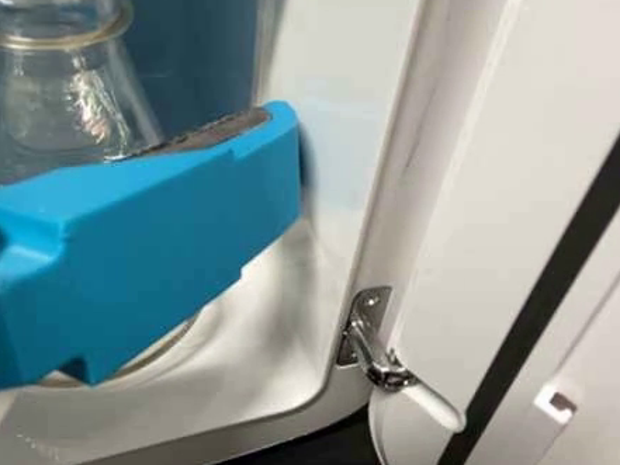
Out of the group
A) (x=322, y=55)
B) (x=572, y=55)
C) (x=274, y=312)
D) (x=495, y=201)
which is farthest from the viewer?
(x=274, y=312)

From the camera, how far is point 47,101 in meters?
0.134

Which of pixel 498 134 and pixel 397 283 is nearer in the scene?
pixel 498 134

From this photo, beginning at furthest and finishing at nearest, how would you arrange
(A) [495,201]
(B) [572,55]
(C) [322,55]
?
(C) [322,55]
(A) [495,201]
(B) [572,55]

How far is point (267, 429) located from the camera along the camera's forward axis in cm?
19.8

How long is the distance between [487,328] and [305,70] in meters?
0.079

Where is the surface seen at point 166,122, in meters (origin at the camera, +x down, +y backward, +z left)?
(-0.050, -0.275, 0.065)

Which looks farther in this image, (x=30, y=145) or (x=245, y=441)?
(x=245, y=441)

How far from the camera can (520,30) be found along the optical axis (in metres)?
0.112

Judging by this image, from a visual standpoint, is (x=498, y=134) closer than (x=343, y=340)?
Yes

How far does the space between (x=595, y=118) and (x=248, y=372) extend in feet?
0.429

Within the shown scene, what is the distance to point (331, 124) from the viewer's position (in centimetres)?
15.2

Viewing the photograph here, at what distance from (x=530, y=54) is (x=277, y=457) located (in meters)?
0.157

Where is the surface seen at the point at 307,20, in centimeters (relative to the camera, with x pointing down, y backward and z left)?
(-5.4, -15.4, 0.1)

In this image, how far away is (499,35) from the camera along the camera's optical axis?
0.115 m

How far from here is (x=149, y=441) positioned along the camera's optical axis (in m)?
0.180

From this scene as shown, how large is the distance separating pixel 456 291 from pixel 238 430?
0.086m

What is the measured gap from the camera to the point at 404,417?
17.7 cm

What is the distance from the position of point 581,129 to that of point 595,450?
0.077m

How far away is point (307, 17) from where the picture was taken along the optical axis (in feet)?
0.506

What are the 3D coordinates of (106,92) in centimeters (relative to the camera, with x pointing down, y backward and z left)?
(-3.2, -13.8, 4.6)

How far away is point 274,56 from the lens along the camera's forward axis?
17.4cm

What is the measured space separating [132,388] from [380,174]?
0.347ft
